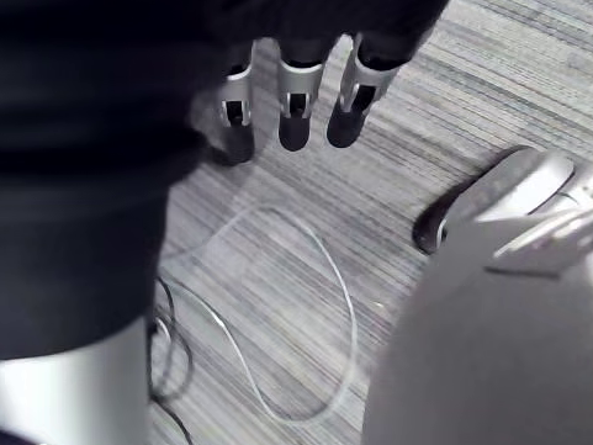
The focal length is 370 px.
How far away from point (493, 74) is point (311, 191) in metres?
0.31

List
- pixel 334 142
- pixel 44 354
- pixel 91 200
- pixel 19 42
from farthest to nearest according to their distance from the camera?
pixel 334 142 → pixel 44 354 → pixel 91 200 → pixel 19 42

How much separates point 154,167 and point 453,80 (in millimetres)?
591

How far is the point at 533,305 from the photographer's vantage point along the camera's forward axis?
0.19m

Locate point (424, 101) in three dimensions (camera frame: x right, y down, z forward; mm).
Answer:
(190, -182, 588)

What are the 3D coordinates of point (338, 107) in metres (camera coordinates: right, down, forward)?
(0.017, -0.048, 0.159)

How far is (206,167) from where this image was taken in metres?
0.69

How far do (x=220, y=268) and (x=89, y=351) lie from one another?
585 mm

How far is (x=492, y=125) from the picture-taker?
0.56 metres

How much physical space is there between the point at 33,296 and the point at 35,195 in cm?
3.4

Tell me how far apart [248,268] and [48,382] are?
0.57 meters

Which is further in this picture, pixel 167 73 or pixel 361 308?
pixel 361 308

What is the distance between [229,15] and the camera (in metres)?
0.06

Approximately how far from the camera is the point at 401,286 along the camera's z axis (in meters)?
0.61

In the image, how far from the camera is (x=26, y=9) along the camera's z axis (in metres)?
0.06

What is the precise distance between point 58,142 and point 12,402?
0.328ft

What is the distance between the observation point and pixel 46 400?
0.385 ft

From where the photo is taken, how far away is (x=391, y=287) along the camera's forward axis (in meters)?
0.62

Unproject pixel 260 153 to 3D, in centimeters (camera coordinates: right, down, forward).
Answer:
(-6.5, -12.4, 66.3)

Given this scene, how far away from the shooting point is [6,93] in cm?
6.1

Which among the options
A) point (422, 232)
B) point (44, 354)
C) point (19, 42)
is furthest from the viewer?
point (422, 232)

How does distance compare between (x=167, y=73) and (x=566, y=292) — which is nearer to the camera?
(x=167, y=73)

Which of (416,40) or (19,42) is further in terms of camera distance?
(416,40)
